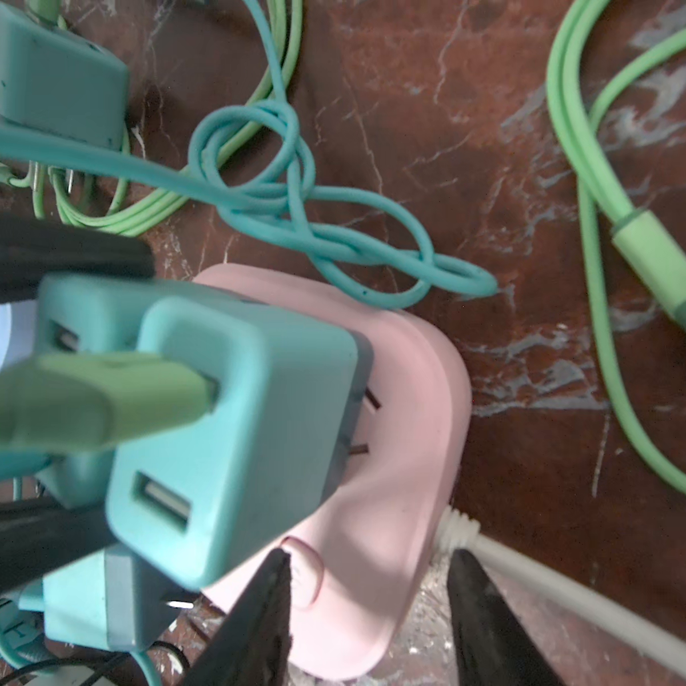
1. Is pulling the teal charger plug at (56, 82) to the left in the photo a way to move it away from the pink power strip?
Yes.
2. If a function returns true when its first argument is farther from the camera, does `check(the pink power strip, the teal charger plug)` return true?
No.
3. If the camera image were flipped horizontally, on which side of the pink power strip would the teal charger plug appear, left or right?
Right.
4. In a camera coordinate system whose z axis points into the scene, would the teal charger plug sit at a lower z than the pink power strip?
No.
